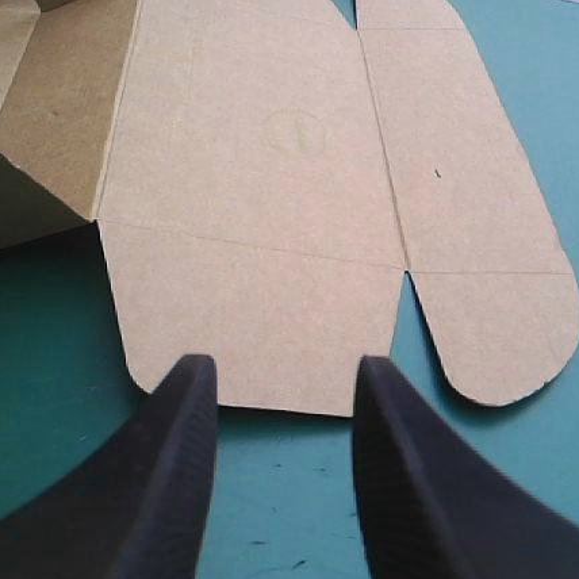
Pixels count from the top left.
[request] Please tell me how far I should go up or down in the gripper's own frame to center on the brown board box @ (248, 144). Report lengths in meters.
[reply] down by 0.033
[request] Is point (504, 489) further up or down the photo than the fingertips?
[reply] down
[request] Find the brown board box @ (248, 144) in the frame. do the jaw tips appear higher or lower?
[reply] lower
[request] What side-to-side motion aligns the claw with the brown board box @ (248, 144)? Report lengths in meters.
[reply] left by 0.023
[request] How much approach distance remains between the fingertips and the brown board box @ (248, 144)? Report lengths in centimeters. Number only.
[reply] 33.5
